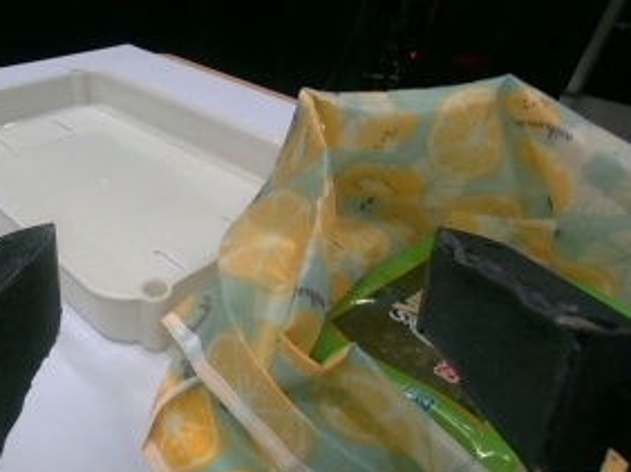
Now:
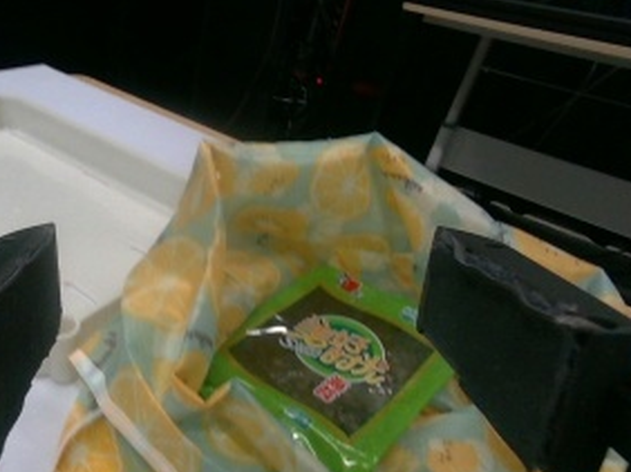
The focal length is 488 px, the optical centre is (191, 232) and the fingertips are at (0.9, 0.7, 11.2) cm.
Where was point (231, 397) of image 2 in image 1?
[348, 363]
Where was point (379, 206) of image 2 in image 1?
[510, 162]
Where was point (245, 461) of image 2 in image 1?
[363, 440]
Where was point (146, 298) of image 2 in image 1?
[245, 257]
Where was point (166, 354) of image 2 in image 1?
[269, 317]
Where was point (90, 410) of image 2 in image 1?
[183, 378]
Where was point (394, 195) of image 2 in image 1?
[532, 148]
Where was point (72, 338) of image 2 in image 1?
[163, 302]
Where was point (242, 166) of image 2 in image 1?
[349, 117]
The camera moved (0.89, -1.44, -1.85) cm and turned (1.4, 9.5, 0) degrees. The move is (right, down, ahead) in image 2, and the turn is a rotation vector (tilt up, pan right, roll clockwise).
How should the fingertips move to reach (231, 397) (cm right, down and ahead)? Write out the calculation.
Same point in image 1: (348, 363)
Lens distortion: small
Corrected for the turn = (348, 363) rotated by (-1.4, -9.5, 0) degrees = (263, 371)
Shift in x = 263 - 231 = 32 px
Pixels from centre = 263 - 191 = 72 px
Depth = (focal length * move right - pixels from centre * move ahead) / shift = (488 * 0.89 - 72 * (-1.85)) / 32 = (434.32 - (-133.2)) / 32 = 567.52 / 32 = 17.7 cm
Right of the camera = (x - centre x) * depth / focal length = (231 - 191) * 17.7 / 488 = 1.5 cm
Down from the camera = (y - centre y) * depth / focal length = (397 - 232) * 17.7 / 488 = 6.0 cm
From the fingertips = (right, down, depth) - fingertips = (1.5, 6.0, 17.7) - (0.9, 0.7, 11.2) = (0.6, 5.3, 6.5) cm
Is that point where the fingertips would close? no
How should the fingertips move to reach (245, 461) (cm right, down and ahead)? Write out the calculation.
Same point in image 1: (363, 440)
Lens distortion: small
Corrected for the turn = (363, 440) rotated by (-1.4, -9.5, 0) degrees = (278, 445)
Shift in x = 278 - 245 = 33 px
Pixels from centre = 278 - 191 = 87 px
Depth = (focal length * move right - pixels from centre * move ahead) / shift = (488 * 0.89 - 87 * (-1.85)) / 33 = (434.32 - (-160.95)) / 33 = 595.27 / 33 = 18.0 cm
Right of the camera = (x - centre x) * depth / focal length = (245 - 191) * 18.0 / 488 = 2.0 cm
Down from the camera = (y - centre y) * depth / focal length = (461 - 232) * 18.0 / 488 = 8.4 cm
From the fingertips = (right, down, depth) - fingertips = (2.0, 8.4, 18.0) - (0.9, 0.7, 11.2) = (1.1, 7.7, 6.8) cm
Is that point where the fingertips would close? no
